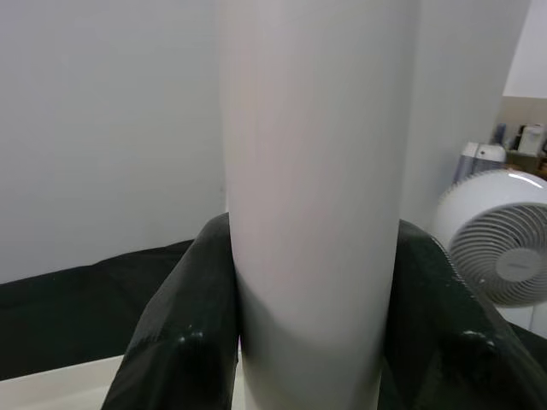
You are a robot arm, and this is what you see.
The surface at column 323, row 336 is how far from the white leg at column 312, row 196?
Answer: About 1.0 inches
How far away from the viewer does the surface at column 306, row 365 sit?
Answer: About 2.6 inches
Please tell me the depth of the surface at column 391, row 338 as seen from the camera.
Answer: About 2.8 inches
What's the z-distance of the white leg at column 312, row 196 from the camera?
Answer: About 2.3 inches
